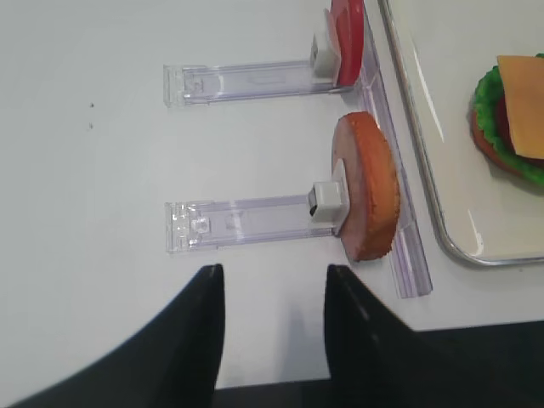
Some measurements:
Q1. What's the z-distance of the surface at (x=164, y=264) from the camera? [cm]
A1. 30.1 cm

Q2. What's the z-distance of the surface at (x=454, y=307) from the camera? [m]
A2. 0.297 m

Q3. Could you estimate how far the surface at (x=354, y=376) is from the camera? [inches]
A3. 3.4 in

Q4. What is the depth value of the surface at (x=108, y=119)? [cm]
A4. 34.5 cm

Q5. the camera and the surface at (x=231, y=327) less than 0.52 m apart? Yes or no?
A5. yes

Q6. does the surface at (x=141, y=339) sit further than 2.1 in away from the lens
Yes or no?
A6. yes

